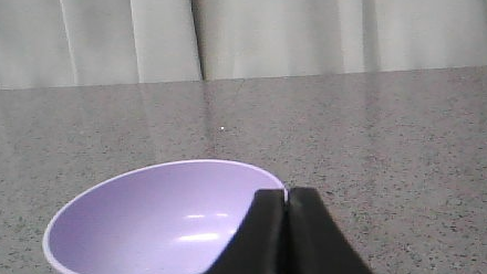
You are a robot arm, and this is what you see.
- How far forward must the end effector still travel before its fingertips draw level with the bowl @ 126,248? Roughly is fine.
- Around 18 cm.
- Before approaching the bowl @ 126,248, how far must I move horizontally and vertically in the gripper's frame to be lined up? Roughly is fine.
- Left by 10 cm; down by 14 cm.
